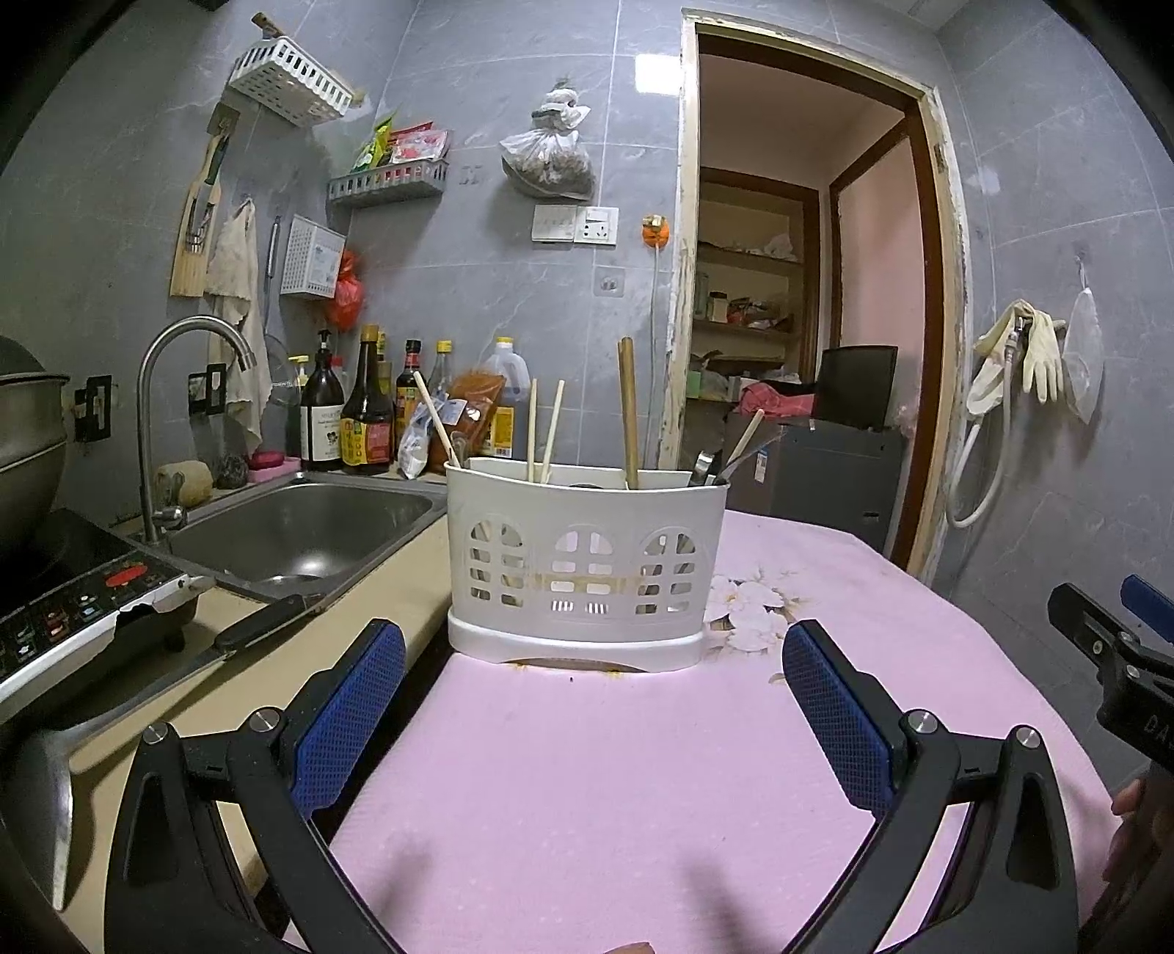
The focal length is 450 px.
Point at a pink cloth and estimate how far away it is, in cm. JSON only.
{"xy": [602, 769], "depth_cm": 19.9}
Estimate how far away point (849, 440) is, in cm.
121.7
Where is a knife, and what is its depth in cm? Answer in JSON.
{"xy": [242, 631], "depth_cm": 21.8}
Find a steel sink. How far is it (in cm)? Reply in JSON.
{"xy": [293, 528], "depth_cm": 63.4}
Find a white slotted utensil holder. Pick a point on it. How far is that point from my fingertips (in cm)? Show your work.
Where the fingertips would meet: at (588, 612), depth ≈ 13.1 cm
White slotted utensil holder: at (587, 565), depth ≈ 27.0 cm
Forward = object depth - fingertip depth = 27.0 - 13.1 = 13.9 cm
Right of the fingertips ≈ -0.1 cm
Down from the fingertips ≈ 0.7 cm
Total distance = √(forward² + right² + down²) = √(13.9² + (-0.1)² + 0.7²) = 13.9 cm
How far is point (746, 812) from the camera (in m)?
0.17
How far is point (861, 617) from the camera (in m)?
0.36
